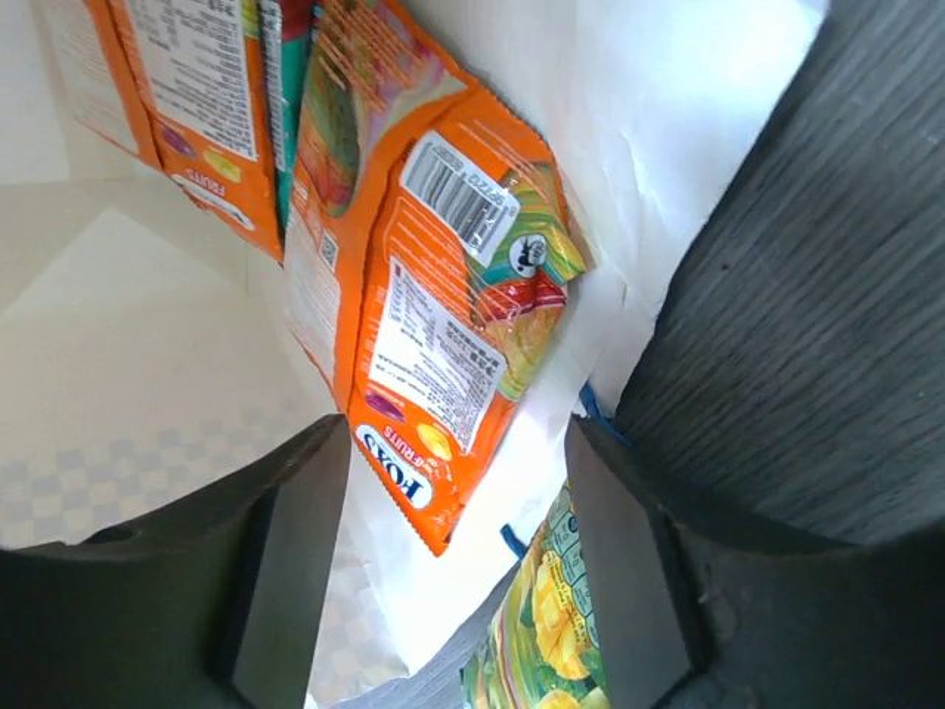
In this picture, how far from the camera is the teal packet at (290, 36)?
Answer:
Approx. 0.178 m.
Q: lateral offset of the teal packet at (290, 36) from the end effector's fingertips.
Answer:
Left 0.052 m.
